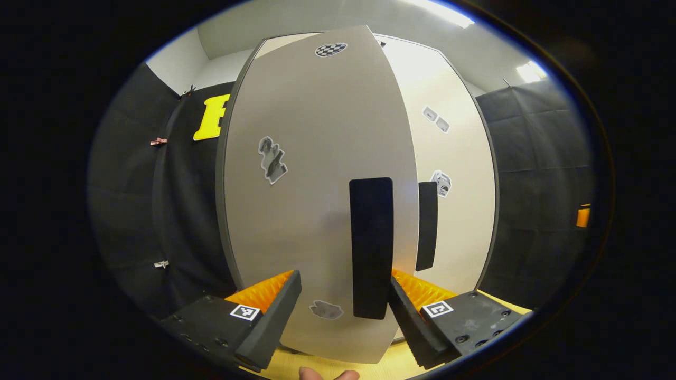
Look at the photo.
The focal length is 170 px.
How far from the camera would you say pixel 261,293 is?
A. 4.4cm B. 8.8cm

B

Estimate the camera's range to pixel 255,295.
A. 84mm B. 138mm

A

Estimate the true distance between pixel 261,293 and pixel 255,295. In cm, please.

0.5cm

